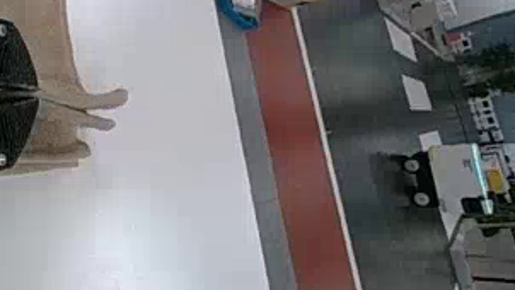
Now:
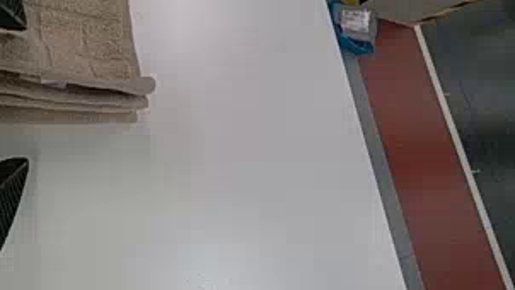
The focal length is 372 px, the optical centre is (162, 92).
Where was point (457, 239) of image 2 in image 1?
[311, 186]
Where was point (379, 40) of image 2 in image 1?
[262, 18]
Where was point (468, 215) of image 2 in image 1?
[320, 167]
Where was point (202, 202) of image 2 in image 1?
[95, 79]
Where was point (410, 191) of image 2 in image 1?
[278, 147]
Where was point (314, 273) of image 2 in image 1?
[180, 143]
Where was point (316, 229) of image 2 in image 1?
[183, 114]
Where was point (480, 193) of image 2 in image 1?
[329, 150]
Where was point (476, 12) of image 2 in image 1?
[339, 3]
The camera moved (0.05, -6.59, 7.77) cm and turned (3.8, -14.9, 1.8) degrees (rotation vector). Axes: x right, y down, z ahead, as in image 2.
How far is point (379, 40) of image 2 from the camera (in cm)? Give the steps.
In image 1: (262, 18)
Lens distortion: small
Corrected for the turn = (262, 18) rotated by (-3.8, 14.9, -1.8) degrees = (372, 32)
Shift in y = 32 − 40 = -8 px, too small to triangulate
Depth ≈ 223.6 cm
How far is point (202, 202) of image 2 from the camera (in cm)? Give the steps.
In image 1: (95, 79)
Lens distortion: small
Corrected for the turn = (95, 79) rotated by (-3.8, 14.9, -1.8) degrees = (193, 104)
Shift in y = 104 − 202 = -98 px
Pixels from centre = 104 − 92 = 12 px
Depth = (focal length × move down − pixels from centre × move ahead) ÷ shift = (372 × (-6.59) − 12 × 7.77) ÷ (-98) = (-2451.48 − 93.24) ÷ (-98) = -2544.72 ÷ (-98) = 26.0 cm
